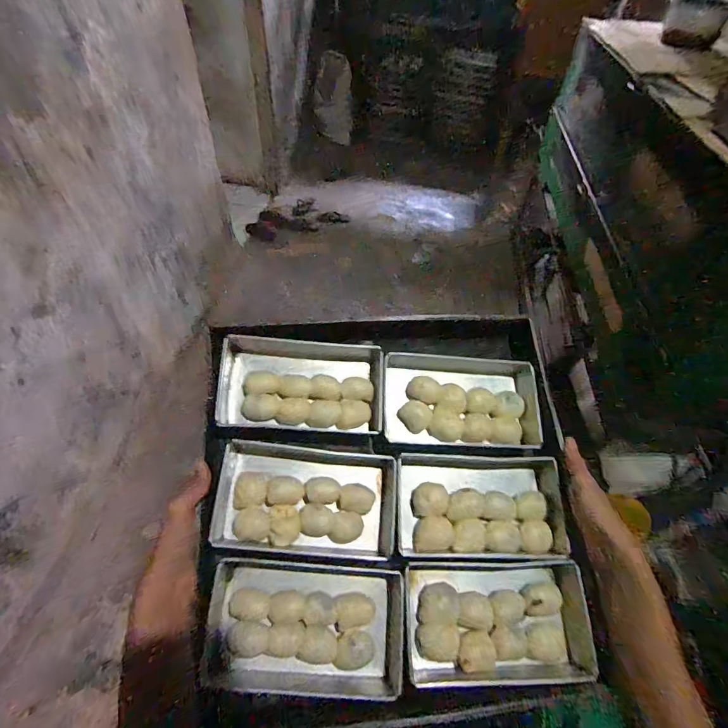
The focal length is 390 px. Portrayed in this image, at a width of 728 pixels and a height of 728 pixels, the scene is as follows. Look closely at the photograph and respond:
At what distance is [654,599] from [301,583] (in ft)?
1.248

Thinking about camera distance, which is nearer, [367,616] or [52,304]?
[52,304]

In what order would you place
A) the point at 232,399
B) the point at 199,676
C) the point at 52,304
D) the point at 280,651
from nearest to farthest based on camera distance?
the point at 52,304 < the point at 199,676 < the point at 280,651 < the point at 232,399

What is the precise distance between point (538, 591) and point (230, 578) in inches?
14.51

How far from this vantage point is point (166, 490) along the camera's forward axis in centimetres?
40.8

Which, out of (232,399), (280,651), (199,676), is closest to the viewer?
(199,676)

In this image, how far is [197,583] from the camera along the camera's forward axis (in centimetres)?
41.6

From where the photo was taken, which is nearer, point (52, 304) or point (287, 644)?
point (52, 304)

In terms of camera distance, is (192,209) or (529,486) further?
(529,486)

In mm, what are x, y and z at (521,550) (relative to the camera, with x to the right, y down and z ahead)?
(198, 235, 497)

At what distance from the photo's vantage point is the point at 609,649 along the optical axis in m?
0.430

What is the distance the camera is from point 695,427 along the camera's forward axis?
382mm

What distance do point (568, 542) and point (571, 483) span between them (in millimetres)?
71

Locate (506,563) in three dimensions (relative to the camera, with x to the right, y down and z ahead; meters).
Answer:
(0.172, 0.241, 0.476)

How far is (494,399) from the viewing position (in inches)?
21.47

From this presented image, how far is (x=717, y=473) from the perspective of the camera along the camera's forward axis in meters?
0.366

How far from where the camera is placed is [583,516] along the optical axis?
1.536ft

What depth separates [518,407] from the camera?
1.824 feet

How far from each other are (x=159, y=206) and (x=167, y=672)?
1.506ft

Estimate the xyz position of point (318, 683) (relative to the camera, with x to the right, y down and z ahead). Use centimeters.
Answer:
(-5.0, 35.0, 43.3)

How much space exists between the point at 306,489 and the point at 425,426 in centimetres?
18.1

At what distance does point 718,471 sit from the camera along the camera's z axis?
0.365m

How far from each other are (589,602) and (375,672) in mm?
257
